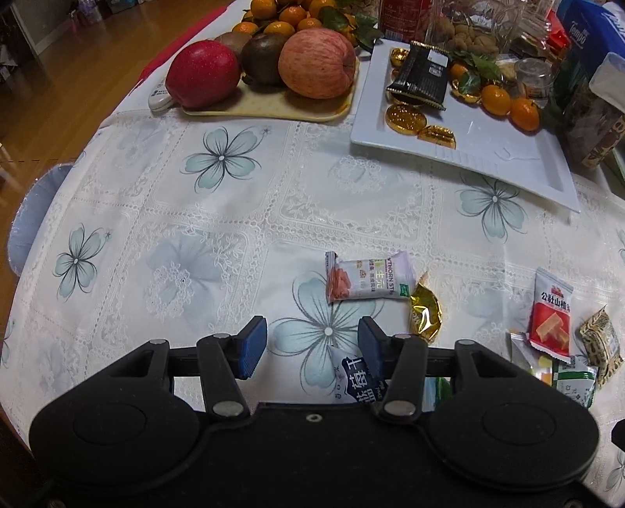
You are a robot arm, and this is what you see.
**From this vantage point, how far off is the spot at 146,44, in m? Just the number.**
1.045

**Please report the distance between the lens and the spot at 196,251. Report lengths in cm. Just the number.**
21.5

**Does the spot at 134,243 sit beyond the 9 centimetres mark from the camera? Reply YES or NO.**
YES

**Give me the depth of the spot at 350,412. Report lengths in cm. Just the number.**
6.0

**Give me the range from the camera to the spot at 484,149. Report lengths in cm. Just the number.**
24.7

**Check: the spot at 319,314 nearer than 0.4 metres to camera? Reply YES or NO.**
YES

